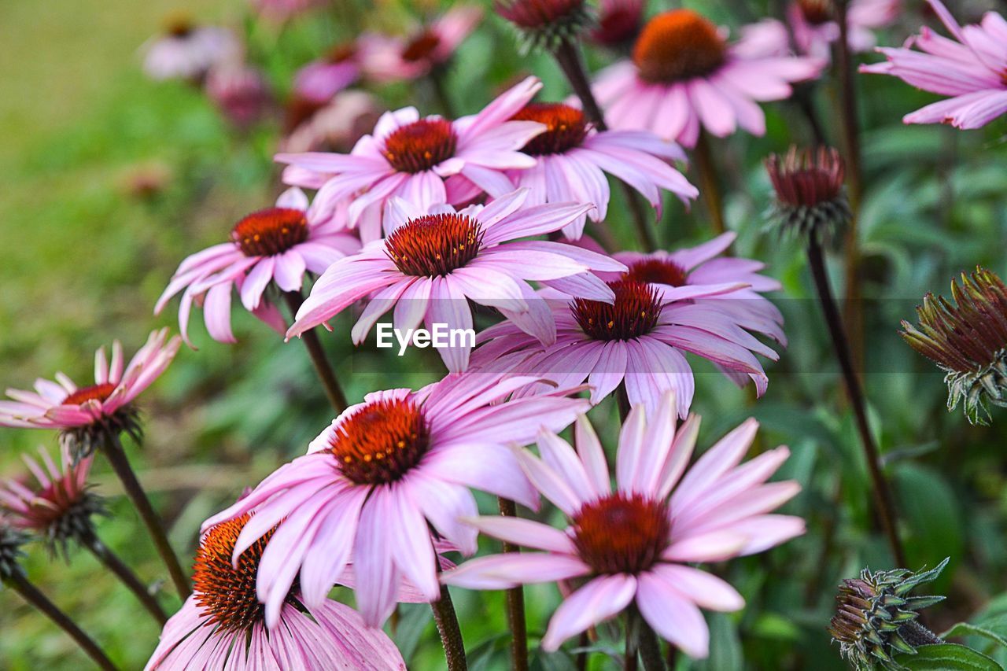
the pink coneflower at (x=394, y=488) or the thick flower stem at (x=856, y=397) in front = pink coneflower
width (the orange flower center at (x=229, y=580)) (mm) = 29
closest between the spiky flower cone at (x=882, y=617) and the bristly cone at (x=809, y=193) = spiky flower cone
